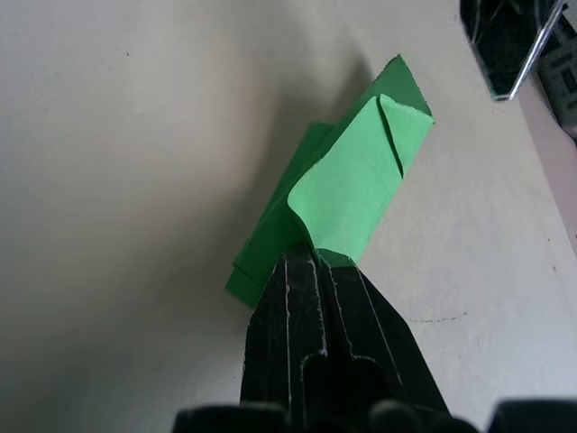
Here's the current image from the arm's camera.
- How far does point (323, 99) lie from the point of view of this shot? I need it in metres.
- 0.148 metres.
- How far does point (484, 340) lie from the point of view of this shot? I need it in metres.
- 0.162 metres.
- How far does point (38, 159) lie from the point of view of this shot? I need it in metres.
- 0.075 metres.
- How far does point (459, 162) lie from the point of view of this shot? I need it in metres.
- 0.213 metres.
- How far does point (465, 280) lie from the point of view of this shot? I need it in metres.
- 0.170 metres.
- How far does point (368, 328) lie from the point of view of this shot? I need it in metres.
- 0.065 metres.
